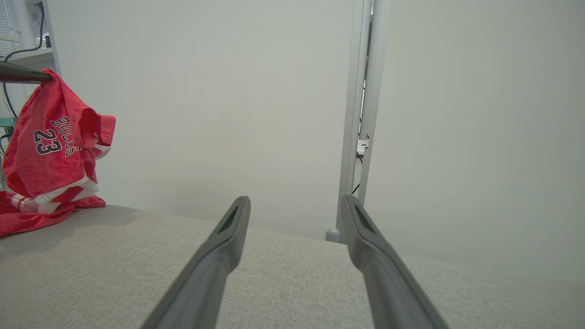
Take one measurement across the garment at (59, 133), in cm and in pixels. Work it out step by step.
Real span ≈ 23.4 cm
Edge pixels: (48, 225), (66, 83)
Apparent span = √((66 − 48)² + (225 − 83)²) = 143 px
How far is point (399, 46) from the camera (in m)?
0.467
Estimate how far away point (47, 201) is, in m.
0.352
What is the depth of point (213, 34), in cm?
56.5
